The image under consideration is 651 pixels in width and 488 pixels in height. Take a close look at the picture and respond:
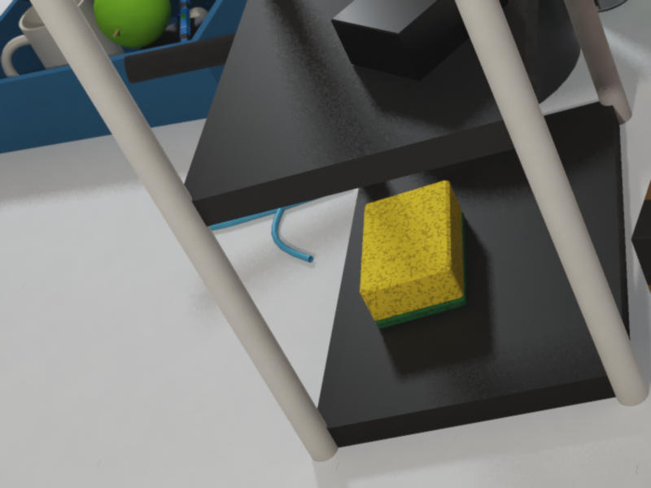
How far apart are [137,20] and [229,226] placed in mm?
279

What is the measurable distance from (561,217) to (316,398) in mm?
251

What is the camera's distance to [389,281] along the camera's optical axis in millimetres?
840

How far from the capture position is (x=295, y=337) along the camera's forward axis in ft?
3.015

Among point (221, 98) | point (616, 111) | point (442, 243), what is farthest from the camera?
point (616, 111)

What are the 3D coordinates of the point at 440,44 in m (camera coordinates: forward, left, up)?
(0.711, -0.060, 0.104)

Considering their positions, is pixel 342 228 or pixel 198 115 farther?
pixel 198 115

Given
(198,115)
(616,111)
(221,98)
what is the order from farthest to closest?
(198,115), (616,111), (221,98)

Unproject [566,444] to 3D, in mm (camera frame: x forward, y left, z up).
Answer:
(751, -132, -110)

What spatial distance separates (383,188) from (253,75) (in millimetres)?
214

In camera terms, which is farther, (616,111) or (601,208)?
(616,111)

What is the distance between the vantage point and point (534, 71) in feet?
2.301

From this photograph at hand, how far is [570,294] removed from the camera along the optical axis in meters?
0.815

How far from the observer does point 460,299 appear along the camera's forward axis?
2.764ft

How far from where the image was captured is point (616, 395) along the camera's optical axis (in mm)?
755

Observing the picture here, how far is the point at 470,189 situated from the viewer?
0.936 metres

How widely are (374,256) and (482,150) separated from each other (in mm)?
211

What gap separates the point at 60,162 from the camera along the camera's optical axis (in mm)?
1256

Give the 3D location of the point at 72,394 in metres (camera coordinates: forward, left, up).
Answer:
(0.973, 0.180, -0.107)

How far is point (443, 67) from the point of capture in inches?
27.98

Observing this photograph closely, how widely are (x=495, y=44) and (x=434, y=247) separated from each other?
249mm

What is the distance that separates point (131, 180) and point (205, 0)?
0.270m

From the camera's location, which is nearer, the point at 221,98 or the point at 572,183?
the point at 221,98
